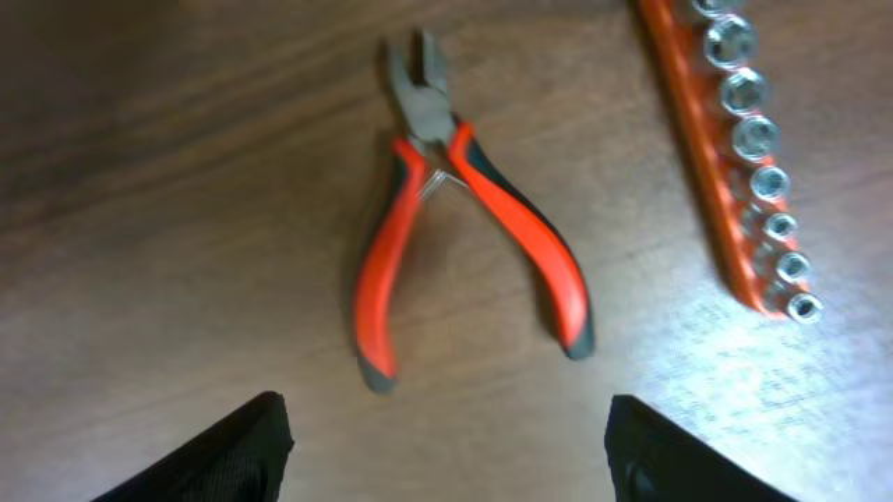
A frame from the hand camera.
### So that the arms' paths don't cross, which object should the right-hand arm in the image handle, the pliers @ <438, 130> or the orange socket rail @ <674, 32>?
the orange socket rail

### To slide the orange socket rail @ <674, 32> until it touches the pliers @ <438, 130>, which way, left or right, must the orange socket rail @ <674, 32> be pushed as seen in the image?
left

